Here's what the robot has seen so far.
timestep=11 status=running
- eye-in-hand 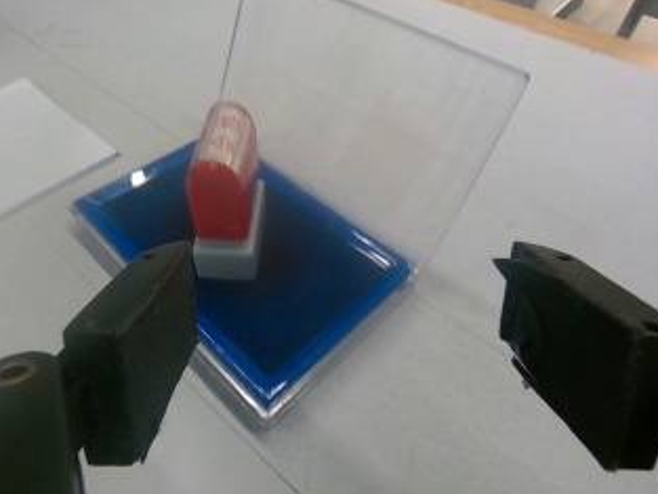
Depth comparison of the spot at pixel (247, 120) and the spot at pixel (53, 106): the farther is the spot at pixel (53, 106).
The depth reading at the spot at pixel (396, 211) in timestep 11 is 22 cm.
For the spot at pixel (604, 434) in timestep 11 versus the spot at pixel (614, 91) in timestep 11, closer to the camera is the spot at pixel (604, 434) in timestep 11.
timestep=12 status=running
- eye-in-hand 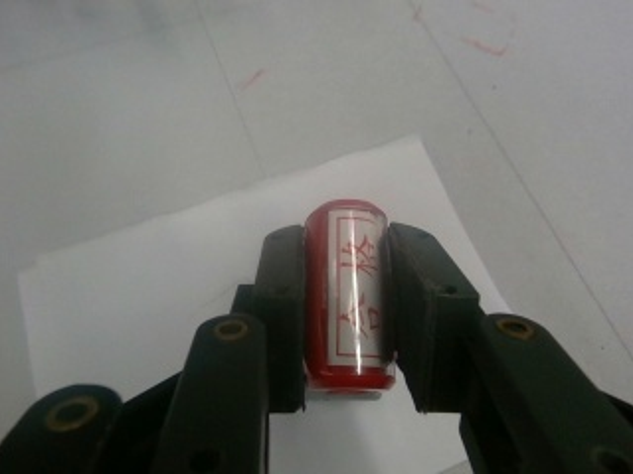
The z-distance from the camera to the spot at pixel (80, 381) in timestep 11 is 6 cm.
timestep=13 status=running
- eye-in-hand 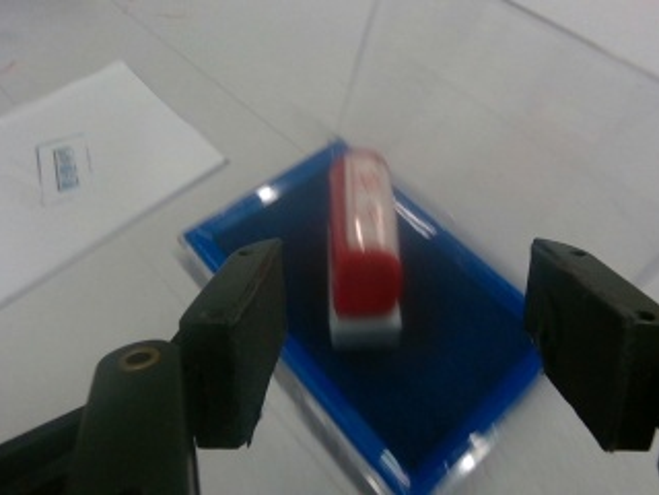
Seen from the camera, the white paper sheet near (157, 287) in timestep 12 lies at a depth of 14 cm.
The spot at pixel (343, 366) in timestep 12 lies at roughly 9 cm from the camera.
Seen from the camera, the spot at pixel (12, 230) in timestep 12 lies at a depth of 15 cm.
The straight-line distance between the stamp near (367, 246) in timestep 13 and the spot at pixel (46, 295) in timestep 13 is 15 cm.
